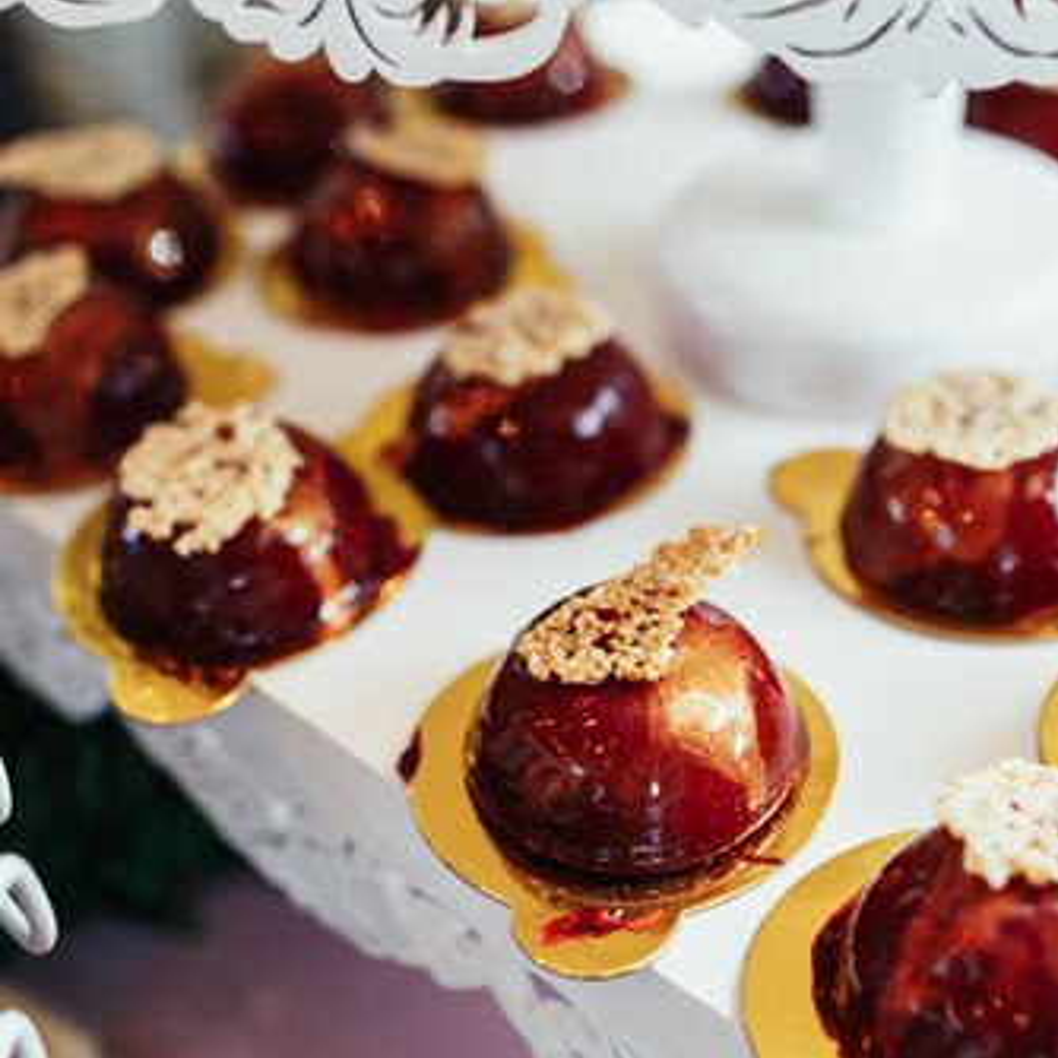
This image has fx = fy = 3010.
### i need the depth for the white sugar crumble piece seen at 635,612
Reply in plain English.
It's roughly 52.5 cm from the lens.

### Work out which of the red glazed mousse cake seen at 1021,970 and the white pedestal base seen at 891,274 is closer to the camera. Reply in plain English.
The red glazed mousse cake, I think.

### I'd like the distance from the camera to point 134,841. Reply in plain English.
Its depth is about 73.8 cm.

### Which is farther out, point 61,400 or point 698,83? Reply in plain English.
That's point 698,83.

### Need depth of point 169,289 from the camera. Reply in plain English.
Its depth is about 71.8 cm.

